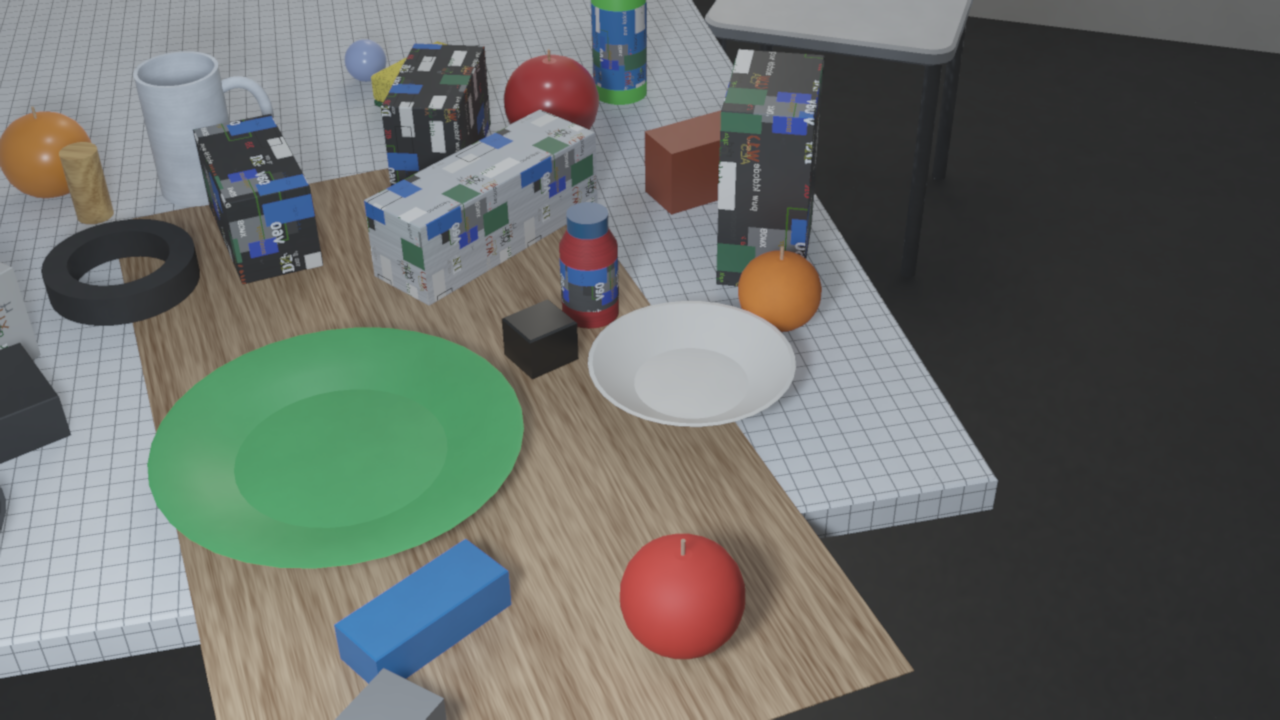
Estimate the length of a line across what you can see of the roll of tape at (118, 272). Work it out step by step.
Physical span ≈ 11.0 cm
Endpoints: (46, 289), (196, 255)
Span in pixels = √((196 − 46)² + (289 − 255)²) = 154 px
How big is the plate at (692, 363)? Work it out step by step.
Physical span ≈ 14.3 cm
Endpoints: (588, 363), (795, 363)
Span in pixels = 795 − 588 = 207 px
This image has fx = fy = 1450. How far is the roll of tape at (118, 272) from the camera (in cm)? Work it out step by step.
Depth = focal length × physical span / span in pixels = 1450 × 11.0 / 154 = 103.6 cm
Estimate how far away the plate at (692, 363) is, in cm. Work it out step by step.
Depth = focal length × physical span / span in pixels = 1450 × 14.3 / 207 = 100.2 cm
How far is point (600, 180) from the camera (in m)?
1.242
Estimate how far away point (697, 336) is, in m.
1.044
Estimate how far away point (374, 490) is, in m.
0.922
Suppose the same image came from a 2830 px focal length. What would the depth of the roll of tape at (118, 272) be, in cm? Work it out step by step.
Depth = focal length × physical span / span in pixels = 2830 × 11.0 / 154 = 202.1 cm
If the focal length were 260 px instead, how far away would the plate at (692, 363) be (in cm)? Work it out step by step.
Depth = focal length × physical span / span in pixels = 260 × 14.3 / 207 = 18.0 cm
